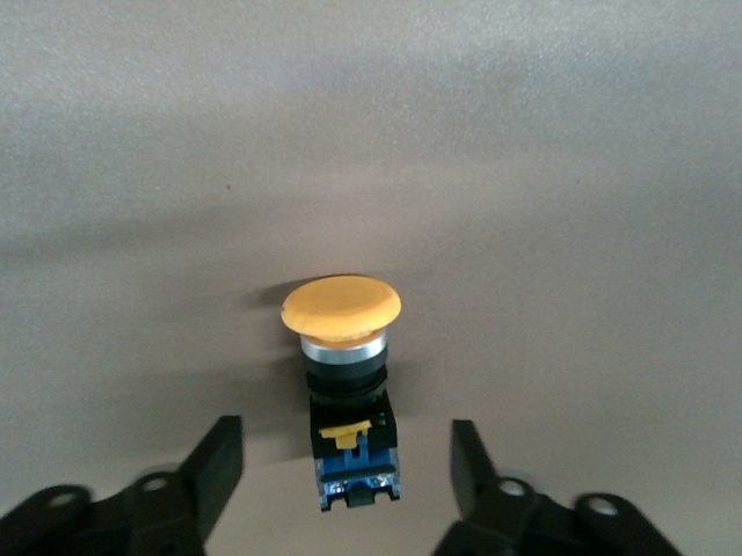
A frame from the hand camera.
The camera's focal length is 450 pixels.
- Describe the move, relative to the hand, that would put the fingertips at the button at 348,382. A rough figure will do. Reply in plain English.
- Looks like 0 centimetres to the right, 3 centimetres up and 2 centimetres back.
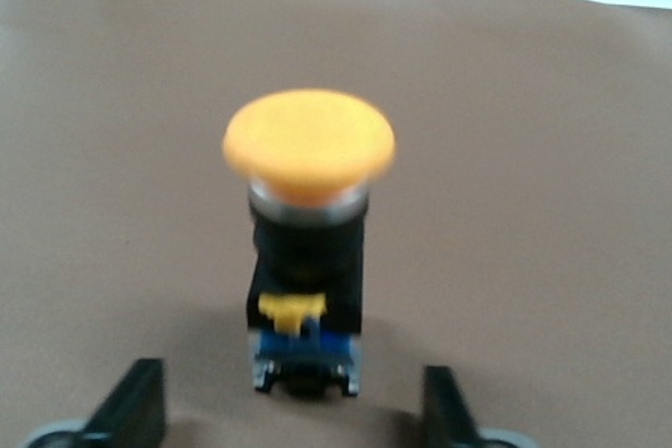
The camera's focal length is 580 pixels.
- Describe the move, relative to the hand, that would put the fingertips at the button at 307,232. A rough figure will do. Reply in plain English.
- Looks like 1 centimetre to the right, 6 centimetres up and 4 centimetres back.
